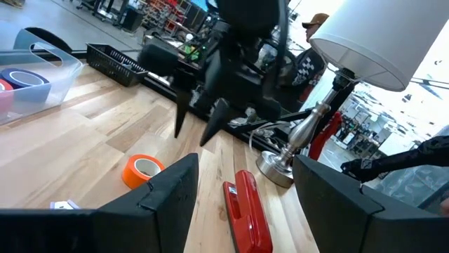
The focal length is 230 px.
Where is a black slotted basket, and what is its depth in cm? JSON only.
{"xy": [106, 59], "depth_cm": 60.7}
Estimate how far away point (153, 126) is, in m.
0.537
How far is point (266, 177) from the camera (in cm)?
65.2
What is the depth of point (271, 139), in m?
0.934
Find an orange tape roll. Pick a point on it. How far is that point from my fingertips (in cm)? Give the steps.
Where the fingertips would meet: pixel (247, 168), depth ≈ 11.0 cm
Orange tape roll: pixel (144, 166), depth ≈ 36.9 cm
Ahead = object depth - fingertip depth = 36.9 - 11.0 = 25.9 cm
Right of the fingertips ≈ -14.3 cm
Down from the fingertips ≈ 4.2 cm
Total distance = √(ahead² + right² + down²) = √(25.9² + (-14.3)² + 4.2²) = 29.9 cm
